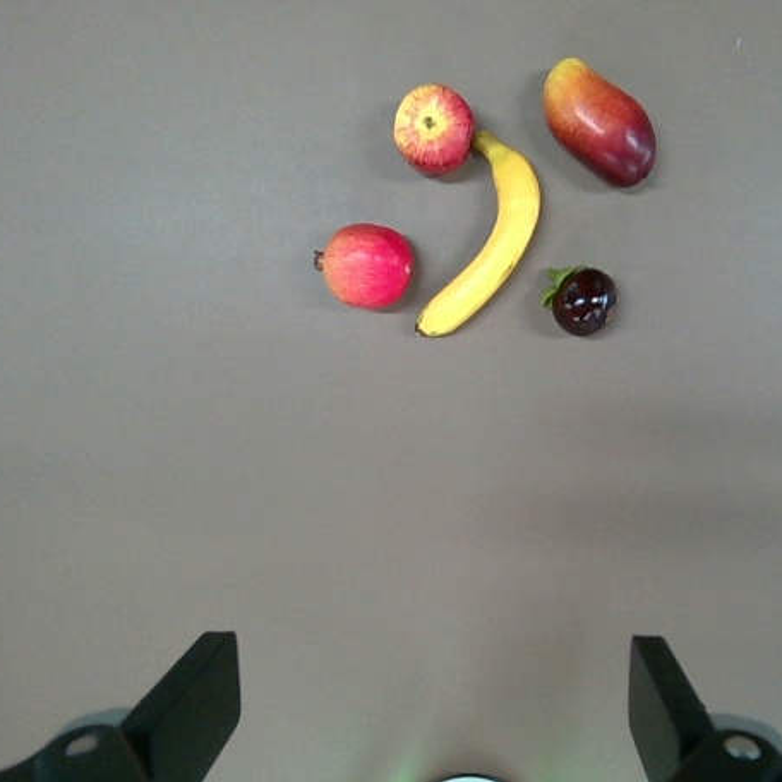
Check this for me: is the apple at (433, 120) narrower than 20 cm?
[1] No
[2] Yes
2
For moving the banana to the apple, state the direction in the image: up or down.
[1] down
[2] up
2
